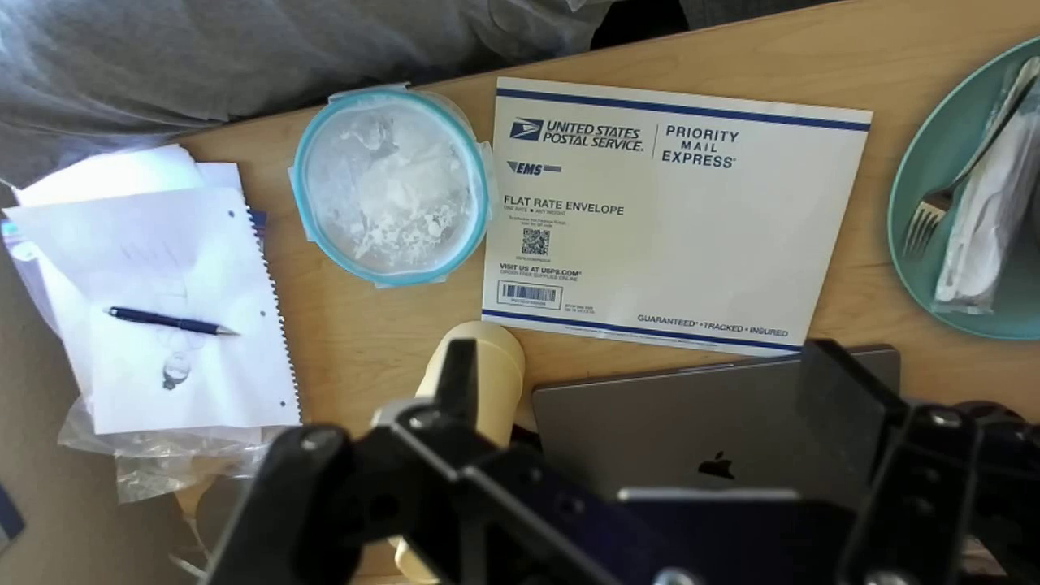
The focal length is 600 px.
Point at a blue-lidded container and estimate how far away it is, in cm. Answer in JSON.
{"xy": [390, 187], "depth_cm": 48.2}
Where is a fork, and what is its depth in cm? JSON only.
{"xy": [935, 211], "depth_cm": 50.5}
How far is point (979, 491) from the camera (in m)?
0.101
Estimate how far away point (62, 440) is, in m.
0.683
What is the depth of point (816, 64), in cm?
48.3
